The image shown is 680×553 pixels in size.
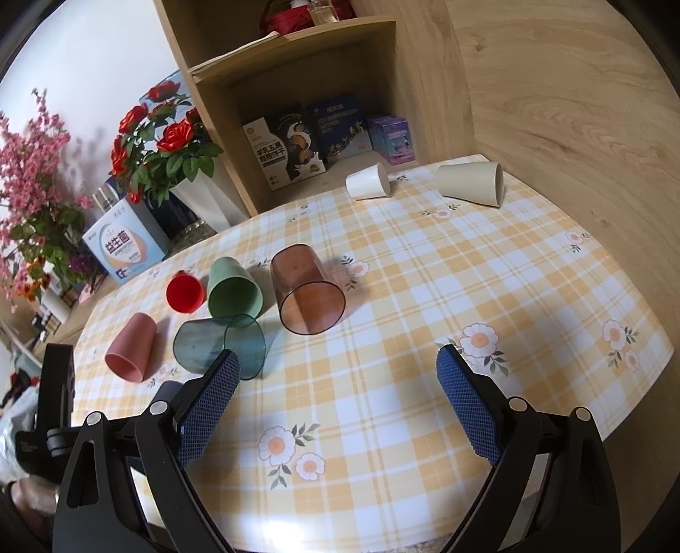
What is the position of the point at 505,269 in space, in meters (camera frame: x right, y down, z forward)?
(0.201, -0.015, 0.264)

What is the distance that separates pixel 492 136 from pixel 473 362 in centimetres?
47.4

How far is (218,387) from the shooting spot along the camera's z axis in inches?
3.54

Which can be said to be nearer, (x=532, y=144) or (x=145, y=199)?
(x=532, y=144)

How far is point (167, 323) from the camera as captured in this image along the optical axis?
392mm

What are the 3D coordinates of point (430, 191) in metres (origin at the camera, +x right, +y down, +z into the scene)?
(0.171, -0.164, 0.433)

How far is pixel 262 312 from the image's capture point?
338 millimetres

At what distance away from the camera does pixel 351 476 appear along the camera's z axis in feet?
0.554

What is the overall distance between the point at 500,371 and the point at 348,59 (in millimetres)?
879

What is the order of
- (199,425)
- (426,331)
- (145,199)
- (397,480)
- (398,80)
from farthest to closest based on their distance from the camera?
(145,199), (398,80), (426,331), (397,480), (199,425)

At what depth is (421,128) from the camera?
486mm

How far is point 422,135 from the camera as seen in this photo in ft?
1.631

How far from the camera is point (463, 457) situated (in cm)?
15.3

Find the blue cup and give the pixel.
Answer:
(168,389)

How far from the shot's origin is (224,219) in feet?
1.903

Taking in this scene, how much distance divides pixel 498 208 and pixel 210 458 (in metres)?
0.508

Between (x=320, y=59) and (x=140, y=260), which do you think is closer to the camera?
(x=320, y=59)

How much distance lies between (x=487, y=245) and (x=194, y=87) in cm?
57.4
